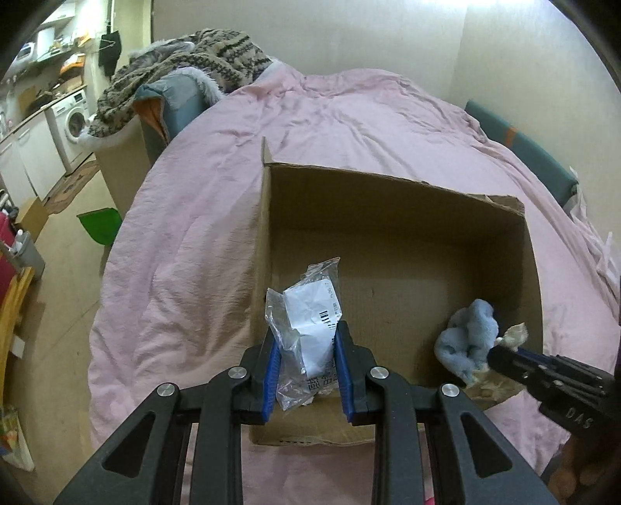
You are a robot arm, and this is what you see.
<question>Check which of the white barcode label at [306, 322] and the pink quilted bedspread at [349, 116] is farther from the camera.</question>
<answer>pink quilted bedspread</answer>
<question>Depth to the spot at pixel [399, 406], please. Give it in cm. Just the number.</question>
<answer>6.1</answer>
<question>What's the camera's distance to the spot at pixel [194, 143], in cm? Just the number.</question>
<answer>36.0</answer>
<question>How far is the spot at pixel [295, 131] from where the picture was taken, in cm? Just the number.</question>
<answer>53.4</answer>
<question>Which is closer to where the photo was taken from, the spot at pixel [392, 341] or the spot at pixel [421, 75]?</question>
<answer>spot at pixel [392, 341]</answer>
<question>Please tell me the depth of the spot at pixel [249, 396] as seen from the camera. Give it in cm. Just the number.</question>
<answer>7.1</answer>
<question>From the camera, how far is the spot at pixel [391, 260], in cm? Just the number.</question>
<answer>25.8</answer>
